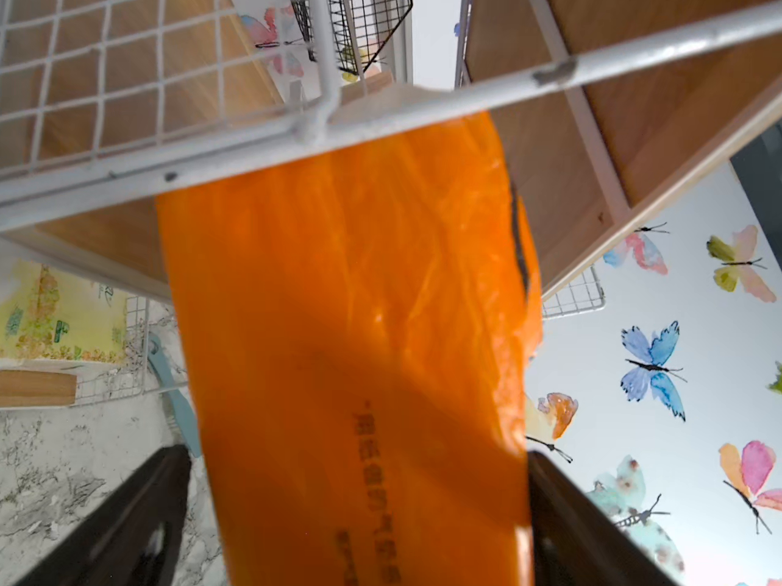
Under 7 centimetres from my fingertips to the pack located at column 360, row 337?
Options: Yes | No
Yes
